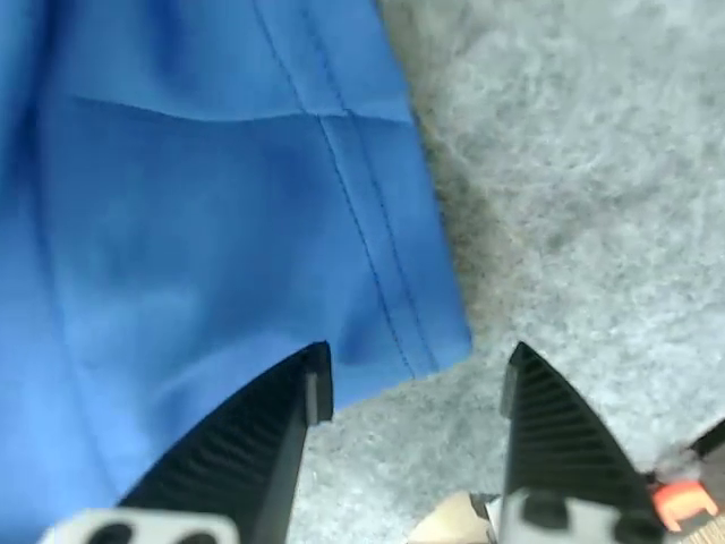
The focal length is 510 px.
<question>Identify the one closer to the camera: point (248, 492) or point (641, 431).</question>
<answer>Pretty sure it's point (248, 492).</answer>
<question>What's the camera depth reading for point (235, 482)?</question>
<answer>Its depth is about 3.4 in.</answer>
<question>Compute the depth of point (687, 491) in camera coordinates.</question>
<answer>Approximately 7.4 in.</answer>
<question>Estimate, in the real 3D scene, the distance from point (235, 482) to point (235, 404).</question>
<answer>About 0.8 in apart.</answer>
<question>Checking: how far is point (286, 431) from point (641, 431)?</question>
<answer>I get 5.6 in.</answer>
